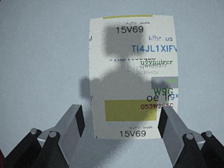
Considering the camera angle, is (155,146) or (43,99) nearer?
(155,146)

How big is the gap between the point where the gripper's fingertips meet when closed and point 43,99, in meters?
0.20

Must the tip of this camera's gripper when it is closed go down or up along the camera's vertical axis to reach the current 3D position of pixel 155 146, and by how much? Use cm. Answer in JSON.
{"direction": "down", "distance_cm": 8.9}

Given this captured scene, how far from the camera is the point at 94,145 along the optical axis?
0.734 feet

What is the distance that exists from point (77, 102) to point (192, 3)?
0.970ft

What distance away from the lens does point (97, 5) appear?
0.673 feet

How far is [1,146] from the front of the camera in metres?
0.30

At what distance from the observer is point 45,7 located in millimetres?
225

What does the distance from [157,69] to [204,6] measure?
0.18m

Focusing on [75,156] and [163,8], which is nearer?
[163,8]

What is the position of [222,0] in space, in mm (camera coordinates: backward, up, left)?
(-156, 192, -241)

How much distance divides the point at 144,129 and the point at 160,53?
0.13m

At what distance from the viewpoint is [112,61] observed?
0.643 ft

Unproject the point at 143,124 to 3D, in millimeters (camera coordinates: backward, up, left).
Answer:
(-194, -68, -50)

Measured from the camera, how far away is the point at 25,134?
0.847 feet

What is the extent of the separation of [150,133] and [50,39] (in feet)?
0.85

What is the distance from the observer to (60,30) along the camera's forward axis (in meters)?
0.22

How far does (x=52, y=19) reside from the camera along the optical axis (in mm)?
223

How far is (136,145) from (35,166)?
202 mm

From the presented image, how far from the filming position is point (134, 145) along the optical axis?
210 mm

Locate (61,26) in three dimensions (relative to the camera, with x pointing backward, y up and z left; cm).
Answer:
(-22.0, 11.3, 10.3)

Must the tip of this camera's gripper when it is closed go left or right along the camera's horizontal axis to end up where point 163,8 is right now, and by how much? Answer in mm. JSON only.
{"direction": "right", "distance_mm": 82}

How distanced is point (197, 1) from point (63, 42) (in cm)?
28.0

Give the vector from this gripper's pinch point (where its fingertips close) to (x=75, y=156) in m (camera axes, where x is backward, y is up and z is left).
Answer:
(-0.129, -0.126, 0.090)
